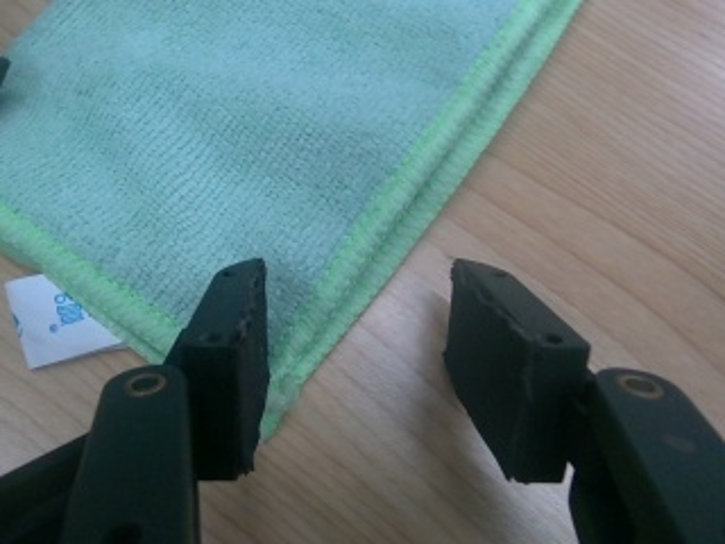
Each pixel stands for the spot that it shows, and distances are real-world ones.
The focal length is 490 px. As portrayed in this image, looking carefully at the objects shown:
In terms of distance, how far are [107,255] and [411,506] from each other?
0.082 metres

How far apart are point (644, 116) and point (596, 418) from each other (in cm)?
10.4

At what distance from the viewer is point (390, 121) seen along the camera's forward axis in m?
0.127

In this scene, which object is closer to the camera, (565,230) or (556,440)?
(556,440)

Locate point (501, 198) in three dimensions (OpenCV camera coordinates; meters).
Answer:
(0.034, -0.018, 0.127)

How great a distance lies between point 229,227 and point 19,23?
10.8 cm

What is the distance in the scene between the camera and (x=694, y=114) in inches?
5.47

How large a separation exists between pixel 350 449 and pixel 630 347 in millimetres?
67

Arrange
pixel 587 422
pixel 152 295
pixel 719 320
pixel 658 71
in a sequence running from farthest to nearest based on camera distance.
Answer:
pixel 658 71
pixel 719 320
pixel 152 295
pixel 587 422

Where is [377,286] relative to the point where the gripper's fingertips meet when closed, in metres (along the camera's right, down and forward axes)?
(0.005, -0.003, 0.004)

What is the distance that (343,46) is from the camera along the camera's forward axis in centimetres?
13.4

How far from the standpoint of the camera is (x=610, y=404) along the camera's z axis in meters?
0.064

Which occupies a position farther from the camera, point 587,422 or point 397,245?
point 397,245

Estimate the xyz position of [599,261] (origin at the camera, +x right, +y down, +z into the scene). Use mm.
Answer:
(56, -2, 123)

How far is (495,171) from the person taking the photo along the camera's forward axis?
13.0 cm

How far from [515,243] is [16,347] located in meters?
0.121

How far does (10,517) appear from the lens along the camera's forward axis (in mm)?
50

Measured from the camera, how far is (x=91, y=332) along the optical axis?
0.358ft

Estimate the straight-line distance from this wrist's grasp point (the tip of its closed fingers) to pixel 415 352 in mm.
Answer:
18

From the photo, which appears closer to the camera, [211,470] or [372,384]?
[211,470]

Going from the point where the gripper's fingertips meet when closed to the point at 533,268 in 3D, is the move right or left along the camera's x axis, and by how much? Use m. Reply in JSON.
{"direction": "right", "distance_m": 0.042}

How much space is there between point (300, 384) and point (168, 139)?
0.071m

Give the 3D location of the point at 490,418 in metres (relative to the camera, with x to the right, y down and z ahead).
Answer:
(0.020, 0.023, 0.080)

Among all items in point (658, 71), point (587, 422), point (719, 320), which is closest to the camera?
point (587, 422)

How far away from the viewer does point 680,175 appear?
132mm

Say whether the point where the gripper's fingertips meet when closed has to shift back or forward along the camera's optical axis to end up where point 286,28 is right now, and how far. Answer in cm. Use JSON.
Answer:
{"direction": "forward", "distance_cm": 2.2}

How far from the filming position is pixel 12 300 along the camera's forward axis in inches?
4.32
